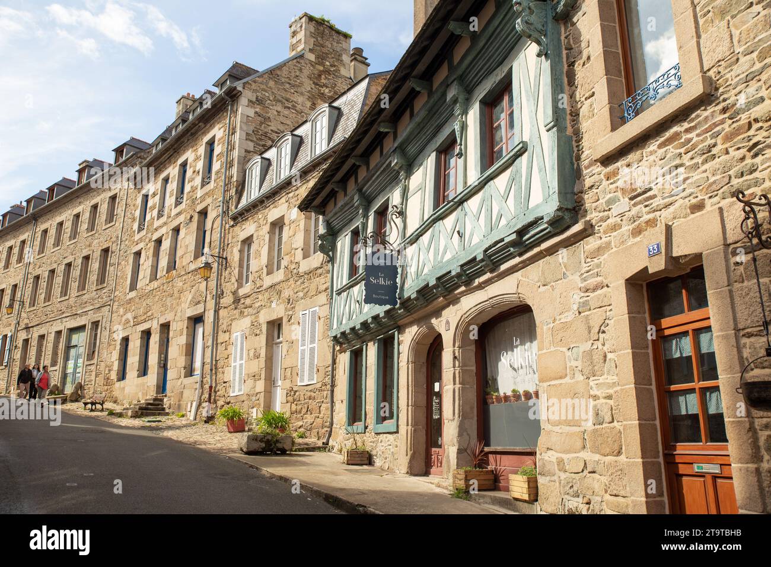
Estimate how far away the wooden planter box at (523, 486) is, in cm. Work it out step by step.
Edge pixels: (508, 487), (538, 487)
True span ≈ 27.3 cm
Apparent span = 538 − 508 = 30 px
Focal length ≈ 620 px
Depth = focal length × true span / apparent span = 620 × 27.3 / 30 = 564.2 cm
